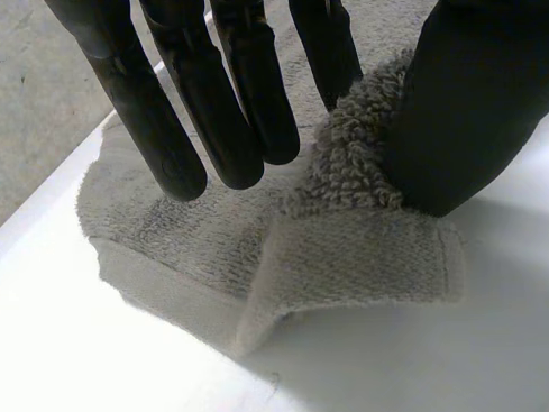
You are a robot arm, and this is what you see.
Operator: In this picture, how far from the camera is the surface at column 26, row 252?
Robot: approximately 42.5 cm
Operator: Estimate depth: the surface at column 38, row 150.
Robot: approximately 59.8 cm
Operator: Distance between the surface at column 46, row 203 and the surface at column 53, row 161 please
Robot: approximately 12.1 cm
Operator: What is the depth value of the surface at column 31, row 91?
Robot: approximately 57.9 cm
